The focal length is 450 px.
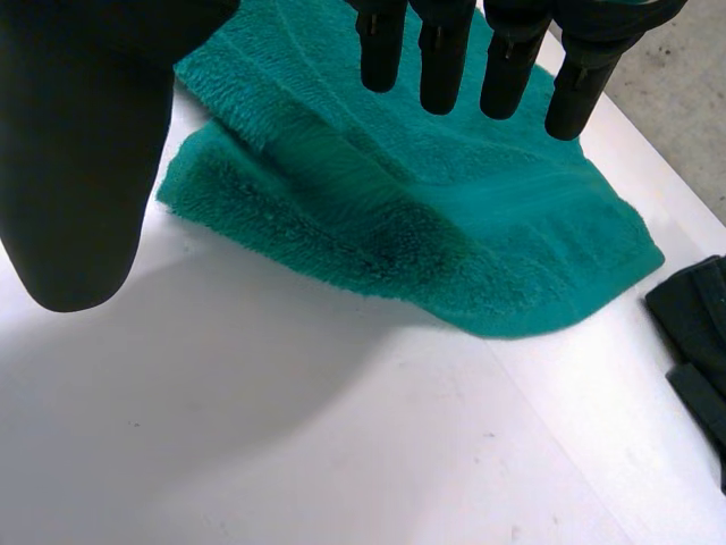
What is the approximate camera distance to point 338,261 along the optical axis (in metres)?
0.146

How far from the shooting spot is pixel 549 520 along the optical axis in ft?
0.558

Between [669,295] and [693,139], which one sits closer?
[669,295]

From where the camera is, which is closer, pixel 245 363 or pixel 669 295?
pixel 245 363

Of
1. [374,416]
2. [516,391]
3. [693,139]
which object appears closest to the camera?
[374,416]

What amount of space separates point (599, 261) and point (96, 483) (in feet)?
0.969

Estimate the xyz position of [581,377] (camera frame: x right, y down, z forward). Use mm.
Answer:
(114, 56, 227)

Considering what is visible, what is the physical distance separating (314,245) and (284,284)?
0.024 metres

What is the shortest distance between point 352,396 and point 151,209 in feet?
0.302

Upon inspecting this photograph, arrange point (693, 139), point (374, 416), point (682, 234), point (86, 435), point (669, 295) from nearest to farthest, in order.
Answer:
point (86, 435), point (374, 416), point (669, 295), point (682, 234), point (693, 139)

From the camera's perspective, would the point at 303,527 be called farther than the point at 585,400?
No

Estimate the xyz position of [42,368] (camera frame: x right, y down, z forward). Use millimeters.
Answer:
(-80, 25, 111)

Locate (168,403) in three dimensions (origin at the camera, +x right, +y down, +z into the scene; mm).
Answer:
(-52, 37, 122)

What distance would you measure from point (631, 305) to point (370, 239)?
0.229 metres

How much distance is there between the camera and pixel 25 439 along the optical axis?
103 millimetres

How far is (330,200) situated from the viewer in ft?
0.507

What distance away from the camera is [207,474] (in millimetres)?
118

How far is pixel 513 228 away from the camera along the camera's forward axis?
255 millimetres

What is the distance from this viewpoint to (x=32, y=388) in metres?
0.108

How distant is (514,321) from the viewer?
21.0 cm

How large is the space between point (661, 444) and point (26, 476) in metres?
0.274

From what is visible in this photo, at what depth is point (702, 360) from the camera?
0.860 ft

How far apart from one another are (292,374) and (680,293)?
257 millimetres
